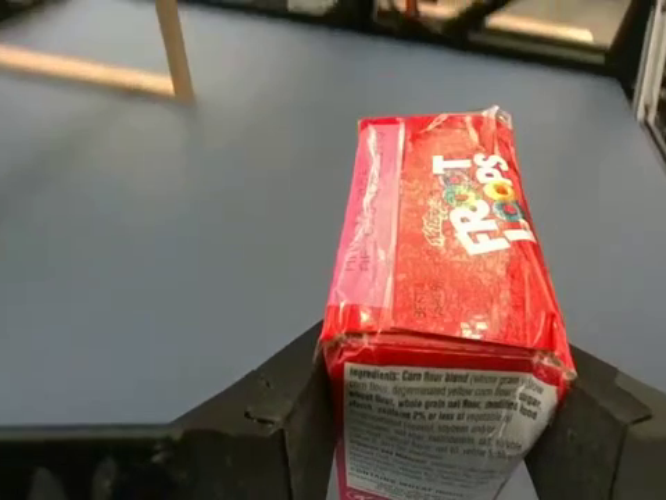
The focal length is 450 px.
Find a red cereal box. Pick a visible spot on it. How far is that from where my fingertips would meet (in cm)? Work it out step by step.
Where the fingertips would meet: at (423, 332), depth ≈ 11.0 cm
Red cereal box: at (443, 340), depth ≈ 7.1 cm
Ahead = object depth - fingertip depth = 7.1 - 11.0 = -3.9 cm
Right of the fingertips ≈ 0.0 cm
Down from the fingertips ≈ -0.5 cm
Total distance = √(ahead² + right² + down²) = √((-3.9)² + 0.0² + (-0.5)²) = 3.9 cm
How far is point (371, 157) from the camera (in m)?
0.103
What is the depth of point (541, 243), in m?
0.342
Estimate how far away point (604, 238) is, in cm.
35.6
